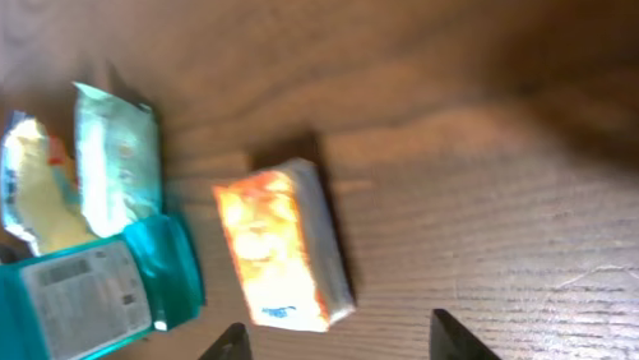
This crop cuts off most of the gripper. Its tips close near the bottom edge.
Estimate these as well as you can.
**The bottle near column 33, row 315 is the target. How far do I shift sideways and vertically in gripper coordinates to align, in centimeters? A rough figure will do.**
left by 15 and down by 7

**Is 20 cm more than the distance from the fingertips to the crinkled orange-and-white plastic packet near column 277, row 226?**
Yes

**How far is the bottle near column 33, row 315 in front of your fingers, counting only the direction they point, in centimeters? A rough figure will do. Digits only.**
10

